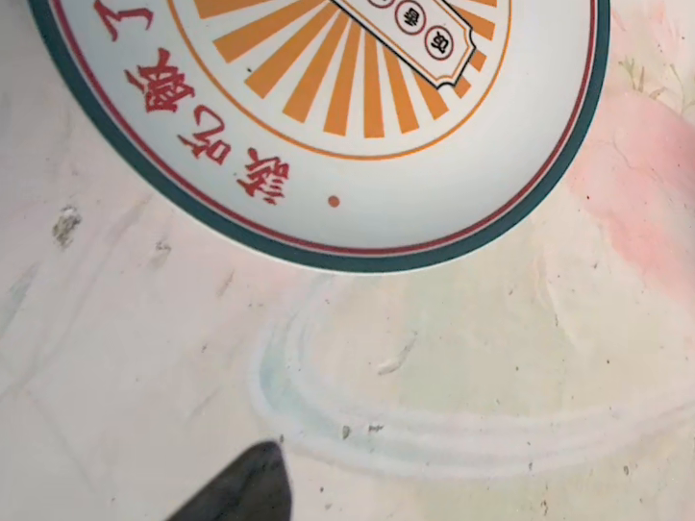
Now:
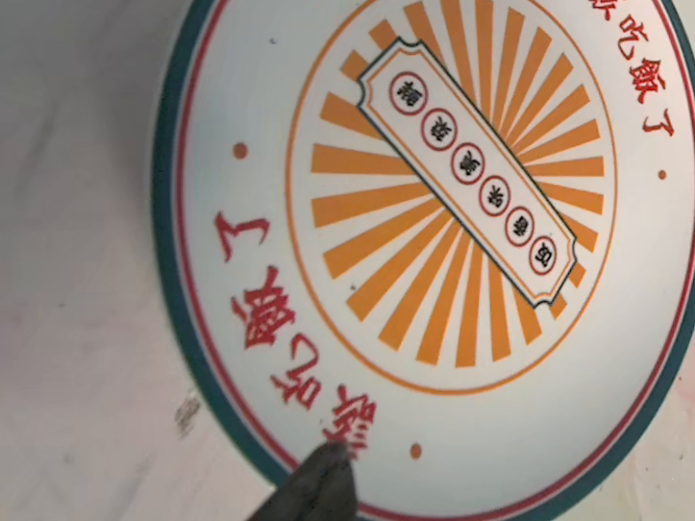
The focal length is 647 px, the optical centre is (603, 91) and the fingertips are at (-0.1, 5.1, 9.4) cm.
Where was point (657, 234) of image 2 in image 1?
[554, 21]
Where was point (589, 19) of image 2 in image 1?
out of view
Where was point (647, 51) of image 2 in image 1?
out of view
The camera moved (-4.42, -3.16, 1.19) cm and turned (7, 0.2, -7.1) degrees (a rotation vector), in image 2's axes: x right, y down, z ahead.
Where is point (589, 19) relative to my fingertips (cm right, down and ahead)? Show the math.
Match in image 1: out of view, so can't triangulate
Depth by eye ~ 22.9 cm
Right of the camera = (x - centre x) * depth / focal length = (589 - 603) * 22.9 / 647 = -0.5 cm
Down from the camera = (y - centre y) * depth / focal length = (19 - 91) * 22.9 / 647 = -2.5 cm
From the fingertips = (right, down, depth) - fingertips = (-0.5, -2.5, 22.9) - (-0.1, 5.1, 9.4) = (-0.4, -7.6, 13.5) cm
If I closed now, would that point be between the fingertips? no
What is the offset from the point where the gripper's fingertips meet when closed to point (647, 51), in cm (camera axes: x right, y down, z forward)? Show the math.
Match in image 1: out of view, so can't triangulate
Depth by eye ~ 24.5 cm
Right of the camera = (x - centre x) * depth / focal length = (647 - 603) * 24.5 / 647 = 1.7 cm
Down from the camera = (y - centre y) * depth / focal length = (51 - 91) * 24.5 / 647 = -1.5 cm
From the fingertips = (right, down, depth) - fingertips = (1.7, -1.5, 24.5) - (-0.1, 5.1, 9.4) = (1.8, -6.6, 15.1) cm
If I closed now, would that point be between the fingertips? no
